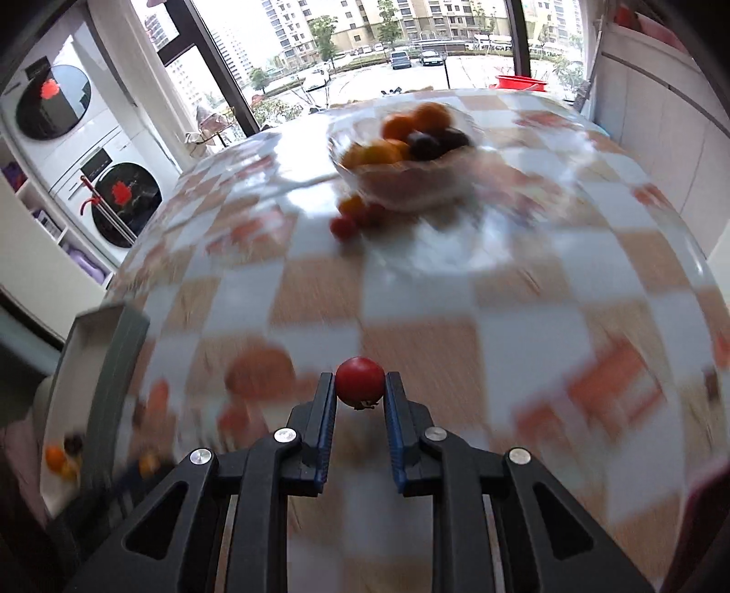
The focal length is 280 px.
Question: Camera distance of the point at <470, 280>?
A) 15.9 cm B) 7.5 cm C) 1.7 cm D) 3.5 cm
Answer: A

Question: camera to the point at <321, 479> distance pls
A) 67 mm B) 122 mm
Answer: A

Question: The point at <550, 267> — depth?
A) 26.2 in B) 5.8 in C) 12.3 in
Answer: B

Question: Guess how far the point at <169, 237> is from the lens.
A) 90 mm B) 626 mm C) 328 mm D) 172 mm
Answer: C

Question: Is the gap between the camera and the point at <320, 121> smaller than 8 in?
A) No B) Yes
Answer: A

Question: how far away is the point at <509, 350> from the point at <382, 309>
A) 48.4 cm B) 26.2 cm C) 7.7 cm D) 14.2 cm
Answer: C

